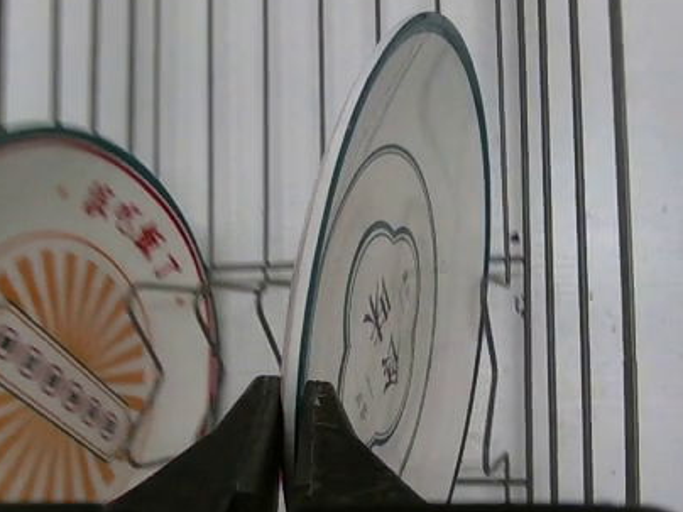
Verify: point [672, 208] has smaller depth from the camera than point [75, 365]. no
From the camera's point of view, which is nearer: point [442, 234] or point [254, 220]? point [442, 234]
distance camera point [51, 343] It's roughly 263 mm from the lens.
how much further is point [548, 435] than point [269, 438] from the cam Point [548, 435] is 236 mm farther back.
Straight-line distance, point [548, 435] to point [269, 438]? 272 mm or so.
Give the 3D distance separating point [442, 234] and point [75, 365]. Estimated: 165 mm.
